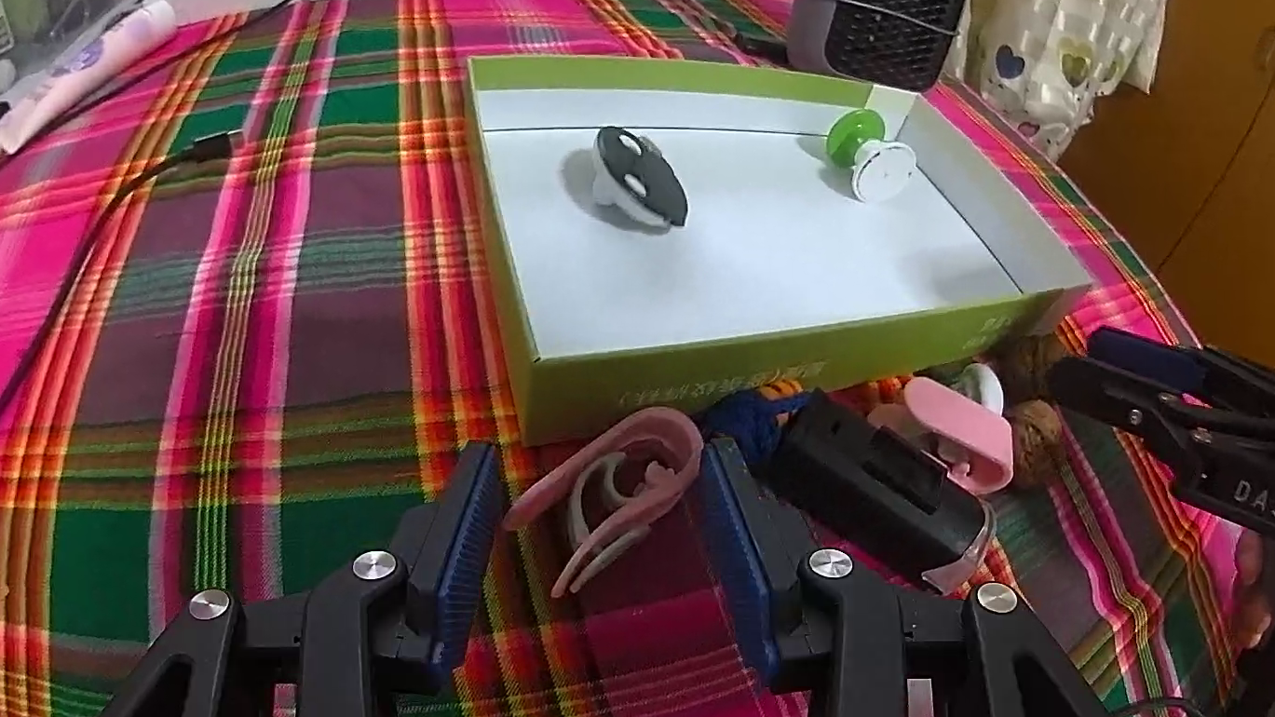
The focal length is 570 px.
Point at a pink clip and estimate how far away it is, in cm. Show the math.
Location: (658, 433)
Edge pixels: (578, 452), (642, 534)
Apparent size = sqrt((642 - 578)^2 + (534 - 452)^2) = 104 px
Physical size: about 2.3 cm
Distance from the camera = focal length * physical size / apparent size = 570 * 2.3 / 104 = 12.6 cm
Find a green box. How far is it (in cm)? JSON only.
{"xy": [783, 277], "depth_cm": 19.6}
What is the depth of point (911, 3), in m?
0.274
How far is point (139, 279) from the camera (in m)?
0.152
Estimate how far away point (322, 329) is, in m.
0.153
